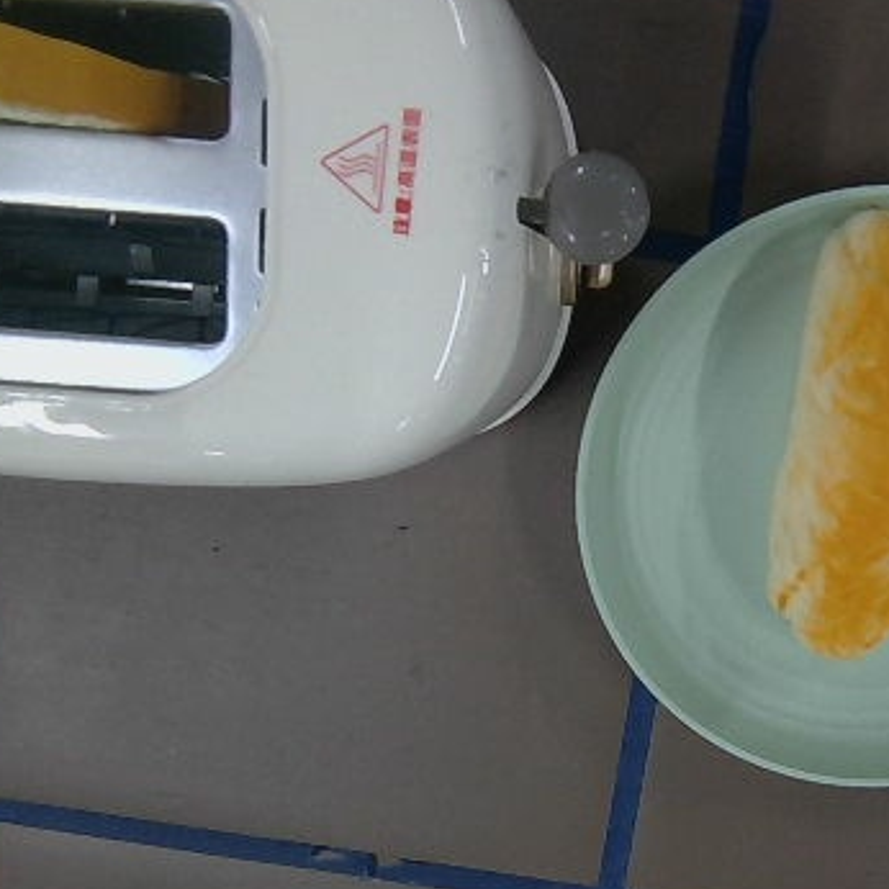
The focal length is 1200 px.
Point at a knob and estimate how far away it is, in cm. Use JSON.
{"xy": [597, 199], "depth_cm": 26.0}
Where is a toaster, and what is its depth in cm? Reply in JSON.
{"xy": [132, 204], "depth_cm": 25.1}
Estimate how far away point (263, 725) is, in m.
0.433
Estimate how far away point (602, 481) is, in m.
0.397
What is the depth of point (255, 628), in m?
0.426
